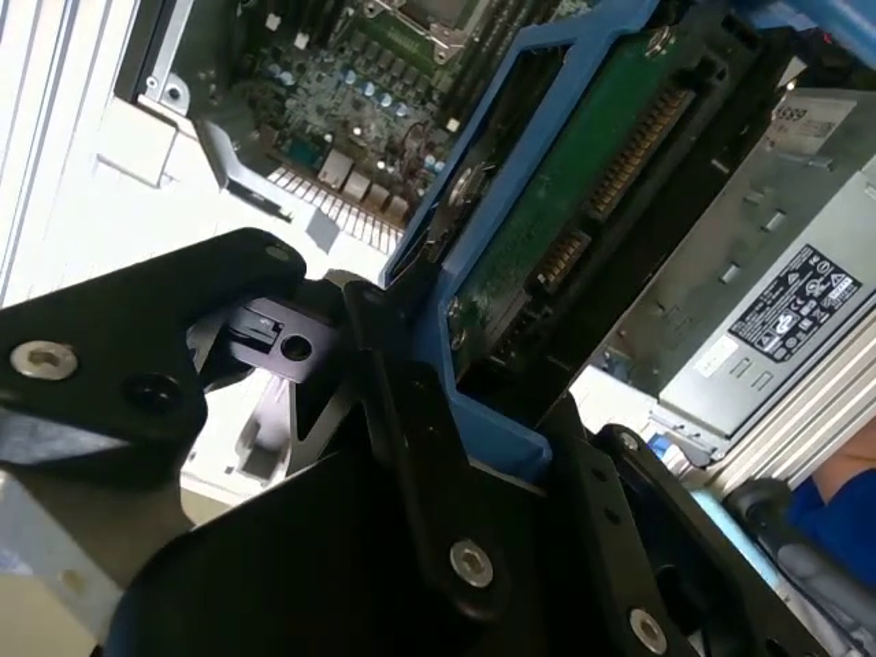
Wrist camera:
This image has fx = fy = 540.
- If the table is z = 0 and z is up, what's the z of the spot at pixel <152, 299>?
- 14.7 in
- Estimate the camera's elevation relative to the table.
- 17.8 in
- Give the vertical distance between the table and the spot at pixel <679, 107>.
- 13.6 in
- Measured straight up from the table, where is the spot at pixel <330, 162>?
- 2.1 in
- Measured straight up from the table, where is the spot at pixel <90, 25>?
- 0.0 in
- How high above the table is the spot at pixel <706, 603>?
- 15.4 in
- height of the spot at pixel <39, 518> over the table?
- 15.9 in
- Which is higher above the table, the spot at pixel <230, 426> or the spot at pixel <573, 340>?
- the spot at pixel <573, 340>
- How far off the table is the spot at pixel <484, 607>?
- 16.2 in
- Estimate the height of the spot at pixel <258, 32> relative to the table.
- 1.1 in
